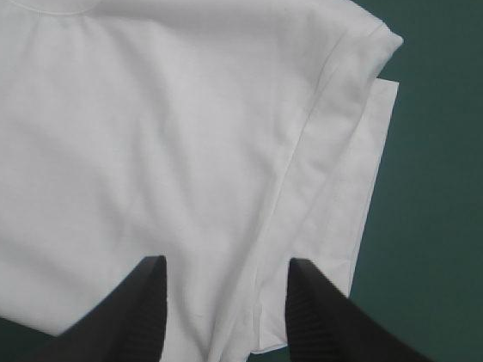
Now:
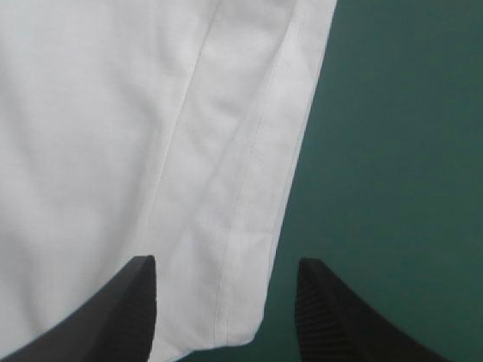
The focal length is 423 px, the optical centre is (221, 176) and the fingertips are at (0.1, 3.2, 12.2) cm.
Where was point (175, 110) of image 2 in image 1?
[284, 167]
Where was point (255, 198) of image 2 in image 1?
[338, 233]
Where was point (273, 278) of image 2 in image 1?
[351, 296]
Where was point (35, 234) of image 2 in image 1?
[188, 245]
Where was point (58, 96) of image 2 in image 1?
[210, 157]
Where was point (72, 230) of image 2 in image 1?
[212, 244]
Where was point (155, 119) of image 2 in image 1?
[271, 172]
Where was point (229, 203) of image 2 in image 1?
[319, 236]
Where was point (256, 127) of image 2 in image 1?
[338, 183]
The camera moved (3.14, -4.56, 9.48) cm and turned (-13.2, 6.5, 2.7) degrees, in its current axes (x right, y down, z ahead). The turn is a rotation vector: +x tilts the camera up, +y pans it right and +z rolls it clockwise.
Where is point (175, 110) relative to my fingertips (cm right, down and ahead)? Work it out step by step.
Match in image 1: (284, 167)
Lens distortion: small
Without the rotation = (284, 167) rotated by (13.2, -6.5, -2.7) degrees = (234, 66)
Disparity in x = 234 − 175 = 59 px
Pixels from centre = 234 − 221 = 13 px
Depth = (focal length × move right − pixels from centre × move ahead) ÷ disparity = (423 × 3.14 − 13 × 9.48) ÷ 59 = (1328.22 − 123.24) ÷ 59 = 1204.98 ÷ 59 = 20.4 cm
Right of the camera = (x − centre x) × depth ÷ focal length = (175 − 221) × 20.4 ÷ 423 = -2.2 cm
Down from the camera = (y − centre y) × depth ÷ focal length = (110 − 176) × 20.4 ÷ 423 = -3.2 cm
Offset = (right, down, depth) − fingertips = (-2.2, -3.2, 20.4) − (0.1, 3.2, 12.2) = (-2.3, -6.4, 8.2) cm
Would closing now pinch that exact spot? no
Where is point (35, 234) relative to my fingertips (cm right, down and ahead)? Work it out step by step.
Match in image 1: (188, 245)
Lens distortion: small
Without the rotation = (188, 245) rotated by (13.2, -6.5, -2.7) degrees = (141, 150)
Disparity in x = 141 − 35 = 106 px
Pixels from centre = 141 − 221 = -80 px
Depth = (focal length × move right − pixels from centre × move ahead) ÷ disparity = (423 × 3.14 − (-80) × 9.48) ÷ 106 = (1328.22 − (-758.4)) ÷ 106 = 2086.62 ÷ 106 = 19.7 cm
Right of the camera = (x − centre x) × depth ÷ focal length = (35 − 221) × 19.7 ÷ 423 = -8.7 cm
Down from the camera = (y − centre y) × depth ÷ focal length = (234 − 176) × 19.7 ÷ 423 = 2.7 cm
Offset = (right, down, depth) − fingertips = (-8.7, 2.7, 19.7) − (0.1, 3.2, 12.2) = (-8.8, -0.5, 7.5) cm
Would closing now pinch that exact spot? no
